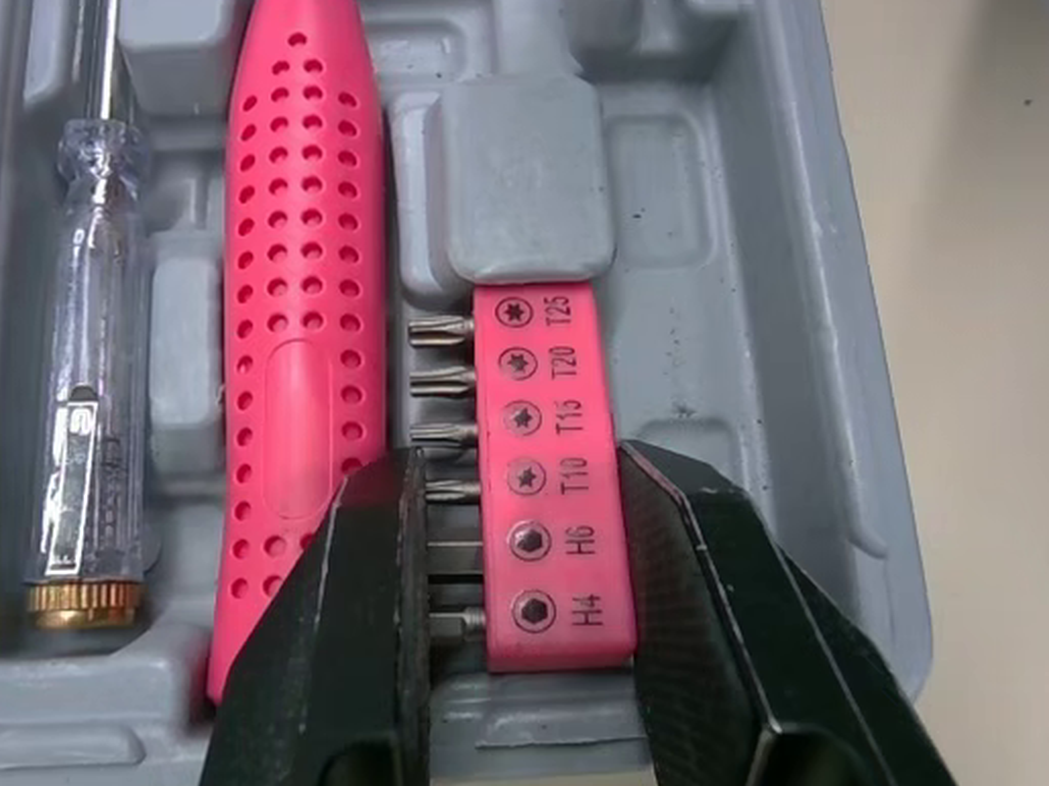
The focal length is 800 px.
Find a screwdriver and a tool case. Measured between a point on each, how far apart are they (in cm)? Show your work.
Screwdriver: at (304, 143), depth ≈ 10.0 cm
Tool case: at (634, 88), depth ≈ 12.1 cm
Difference across the image ≈ 4.9 cm
Depth difference = 12.1 - 10.0 = 2.1 cm
Total distance = sqrt(difference across the image^2 + depth difference^2) = sqrt(4.9^2 + 2.1^2) = 5.3 cm
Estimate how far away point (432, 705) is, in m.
0.086
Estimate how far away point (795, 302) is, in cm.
10.2
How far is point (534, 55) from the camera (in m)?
0.119
